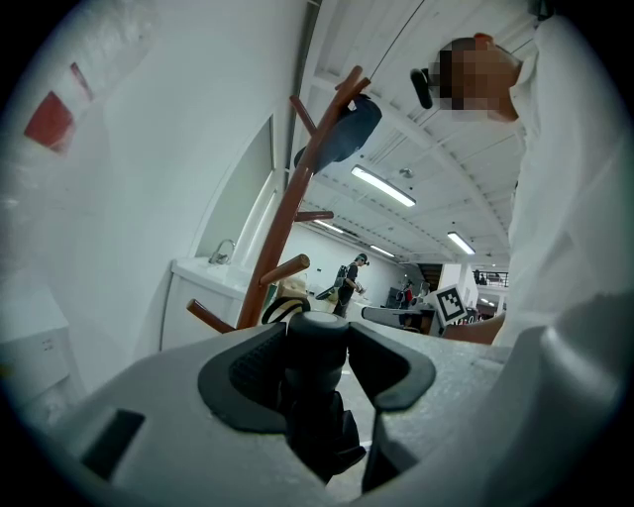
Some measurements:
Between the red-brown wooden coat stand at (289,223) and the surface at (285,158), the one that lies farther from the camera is the surface at (285,158).
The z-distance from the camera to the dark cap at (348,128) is 0.22 m.
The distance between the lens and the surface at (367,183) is 2.71 m.
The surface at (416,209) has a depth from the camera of 2.80 m.
